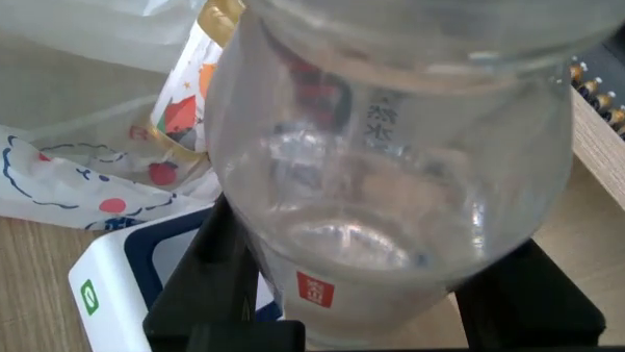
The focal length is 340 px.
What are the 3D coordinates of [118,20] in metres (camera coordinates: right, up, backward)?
(-0.178, 0.143, -0.308)

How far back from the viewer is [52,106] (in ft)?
0.90

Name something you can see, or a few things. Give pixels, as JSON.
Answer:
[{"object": "clear bottle", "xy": [390, 166]}]

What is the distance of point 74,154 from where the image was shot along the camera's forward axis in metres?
0.26

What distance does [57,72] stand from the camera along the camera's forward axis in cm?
28.5

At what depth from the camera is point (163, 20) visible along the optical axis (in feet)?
1.06

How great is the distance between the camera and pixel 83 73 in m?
0.30

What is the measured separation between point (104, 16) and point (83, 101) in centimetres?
8.1

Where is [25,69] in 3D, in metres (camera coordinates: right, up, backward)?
(-0.234, 0.087, -0.275)

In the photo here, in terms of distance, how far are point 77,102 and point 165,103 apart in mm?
75

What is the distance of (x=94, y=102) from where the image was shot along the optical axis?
29.4cm

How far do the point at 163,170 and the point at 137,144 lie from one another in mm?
33

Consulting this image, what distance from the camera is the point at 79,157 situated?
0.26 metres

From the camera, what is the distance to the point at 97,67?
1.006 feet

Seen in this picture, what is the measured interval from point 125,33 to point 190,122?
114 mm
